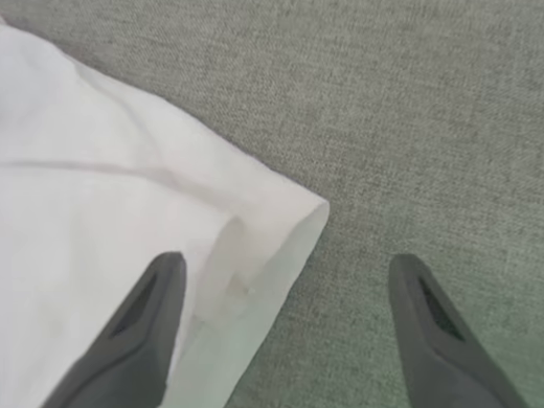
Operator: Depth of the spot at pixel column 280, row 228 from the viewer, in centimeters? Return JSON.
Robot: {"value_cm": 12.5}
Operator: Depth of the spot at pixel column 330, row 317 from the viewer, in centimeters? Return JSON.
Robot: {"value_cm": 13.5}
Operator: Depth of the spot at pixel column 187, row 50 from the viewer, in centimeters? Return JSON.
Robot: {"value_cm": 16.2}
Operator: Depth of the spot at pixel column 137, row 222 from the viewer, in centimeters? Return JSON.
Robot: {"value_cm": 12.5}
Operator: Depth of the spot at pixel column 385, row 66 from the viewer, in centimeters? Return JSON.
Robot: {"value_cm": 15.2}
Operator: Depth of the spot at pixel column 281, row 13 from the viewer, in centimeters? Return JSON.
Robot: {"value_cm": 16.2}
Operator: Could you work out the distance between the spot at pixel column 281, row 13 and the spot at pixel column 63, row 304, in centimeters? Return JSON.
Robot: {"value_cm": 10.6}
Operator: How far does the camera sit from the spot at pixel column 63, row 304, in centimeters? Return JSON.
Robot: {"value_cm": 12.5}
